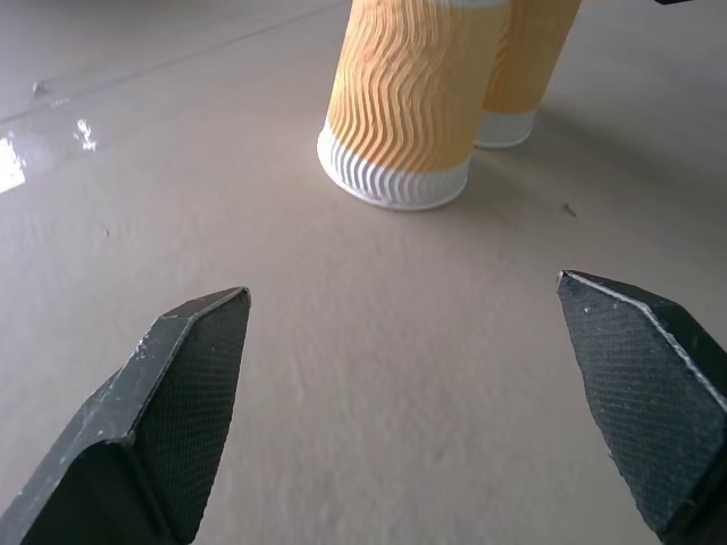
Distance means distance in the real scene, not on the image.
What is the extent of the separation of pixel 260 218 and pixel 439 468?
11.3 cm

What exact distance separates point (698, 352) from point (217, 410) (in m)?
0.078

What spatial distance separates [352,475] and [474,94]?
145 millimetres

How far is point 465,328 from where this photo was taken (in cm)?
16.3

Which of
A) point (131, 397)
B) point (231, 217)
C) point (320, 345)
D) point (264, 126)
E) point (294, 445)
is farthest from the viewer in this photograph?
point (264, 126)

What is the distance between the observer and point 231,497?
0.379ft

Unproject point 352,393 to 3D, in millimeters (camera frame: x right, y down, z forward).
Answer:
(-3, 37, 140)

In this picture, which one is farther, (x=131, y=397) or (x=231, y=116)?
(x=231, y=116)

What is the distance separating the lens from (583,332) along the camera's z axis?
92 mm

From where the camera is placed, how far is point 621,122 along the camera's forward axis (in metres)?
0.273

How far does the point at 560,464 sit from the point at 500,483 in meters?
0.021

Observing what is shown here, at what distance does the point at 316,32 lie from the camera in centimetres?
28.5

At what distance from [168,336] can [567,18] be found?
22.9cm

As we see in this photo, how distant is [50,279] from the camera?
0.482ft

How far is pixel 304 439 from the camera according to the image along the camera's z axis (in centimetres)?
12.9

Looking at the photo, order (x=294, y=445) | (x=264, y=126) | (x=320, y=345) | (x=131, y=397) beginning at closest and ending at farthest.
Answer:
(x=131, y=397) → (x=294, y=445) → (x=320, y=345) → (x=264, y=126)

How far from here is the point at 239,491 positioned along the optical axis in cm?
11.7

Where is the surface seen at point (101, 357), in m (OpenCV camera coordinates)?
(-0.079, 0.025, 0.134)

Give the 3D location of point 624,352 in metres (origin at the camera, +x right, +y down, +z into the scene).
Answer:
(0.046, 0.014, 0.077)

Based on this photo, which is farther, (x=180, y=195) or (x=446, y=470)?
(x=180, y=195)

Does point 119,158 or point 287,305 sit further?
point 119,158

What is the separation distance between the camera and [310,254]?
0.173 m

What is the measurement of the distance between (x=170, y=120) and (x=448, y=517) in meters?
0.201
